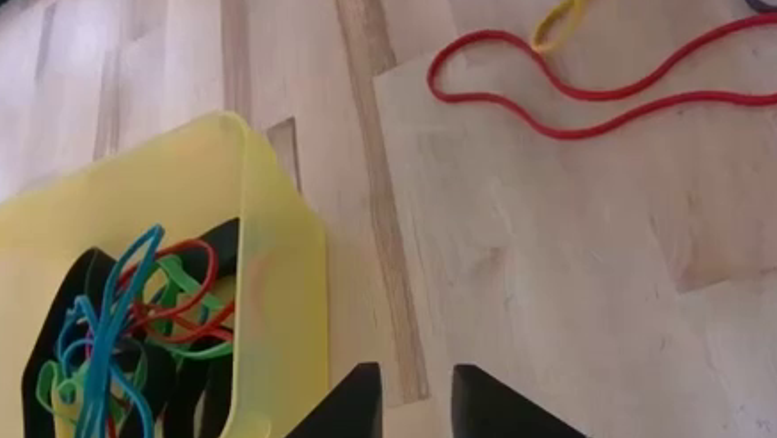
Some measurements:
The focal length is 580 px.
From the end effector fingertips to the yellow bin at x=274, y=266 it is 10.1 cm.
